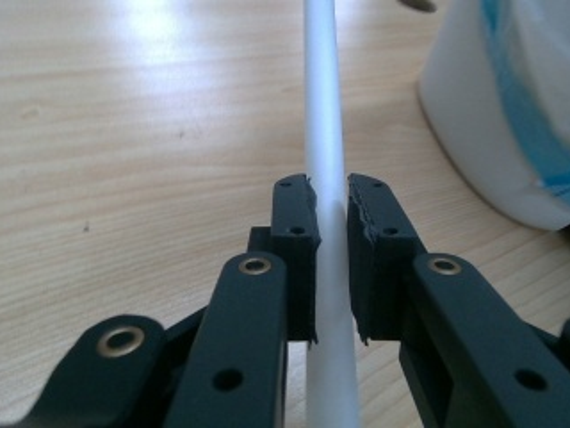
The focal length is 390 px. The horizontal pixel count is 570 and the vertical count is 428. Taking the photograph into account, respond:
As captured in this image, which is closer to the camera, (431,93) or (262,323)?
(262,323)

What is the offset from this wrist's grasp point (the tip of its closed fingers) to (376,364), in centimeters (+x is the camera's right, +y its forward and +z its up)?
(2.4, 5.3, -6.3)

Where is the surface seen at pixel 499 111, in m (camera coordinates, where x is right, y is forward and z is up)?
(0.119, 0.207, 0.057)

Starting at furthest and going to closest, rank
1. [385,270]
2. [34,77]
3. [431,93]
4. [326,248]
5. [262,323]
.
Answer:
1. [431,93]
2. [34,77]
3. [326,248]
4. [385,270]
5. [262,323]

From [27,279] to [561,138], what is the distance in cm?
24.7

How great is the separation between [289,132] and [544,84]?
14.0 cm

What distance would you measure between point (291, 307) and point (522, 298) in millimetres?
166

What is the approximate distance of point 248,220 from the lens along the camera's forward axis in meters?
0.201

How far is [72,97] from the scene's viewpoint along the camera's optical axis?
0.780 ft

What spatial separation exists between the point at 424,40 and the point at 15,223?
1.190 ft

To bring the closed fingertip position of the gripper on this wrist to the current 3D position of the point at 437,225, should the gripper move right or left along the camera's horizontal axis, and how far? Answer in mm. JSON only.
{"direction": "right", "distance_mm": 73}

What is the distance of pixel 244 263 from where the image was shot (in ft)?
0.255

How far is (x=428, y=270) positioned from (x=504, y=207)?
0.185m

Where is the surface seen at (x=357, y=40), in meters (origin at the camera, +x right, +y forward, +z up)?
(0.065, 0.343, 0.156)

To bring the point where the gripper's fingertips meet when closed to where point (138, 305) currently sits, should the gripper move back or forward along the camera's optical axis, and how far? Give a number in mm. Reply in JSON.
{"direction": "forward", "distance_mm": 54}

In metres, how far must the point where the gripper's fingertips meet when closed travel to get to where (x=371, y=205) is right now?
0.019

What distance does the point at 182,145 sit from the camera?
22.7 centimetres

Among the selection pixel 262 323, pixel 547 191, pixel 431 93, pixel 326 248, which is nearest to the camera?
pixel 262 323

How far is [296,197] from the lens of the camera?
100 mm

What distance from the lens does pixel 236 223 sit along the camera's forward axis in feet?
0.650

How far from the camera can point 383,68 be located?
31.9 centimetres

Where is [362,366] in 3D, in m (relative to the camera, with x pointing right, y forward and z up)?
(0.033, 0.163, -0.065)

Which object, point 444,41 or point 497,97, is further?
point 444,41

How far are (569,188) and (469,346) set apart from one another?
18.2 centimetres

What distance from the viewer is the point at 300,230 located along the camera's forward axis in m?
0.086

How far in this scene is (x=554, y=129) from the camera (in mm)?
176

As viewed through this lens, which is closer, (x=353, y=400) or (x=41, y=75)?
(x=353, y=400)
